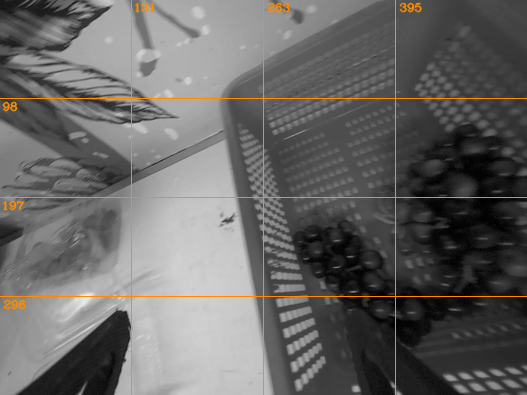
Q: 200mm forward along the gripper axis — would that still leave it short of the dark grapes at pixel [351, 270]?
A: no
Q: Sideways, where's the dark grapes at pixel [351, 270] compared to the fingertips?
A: 113mm right
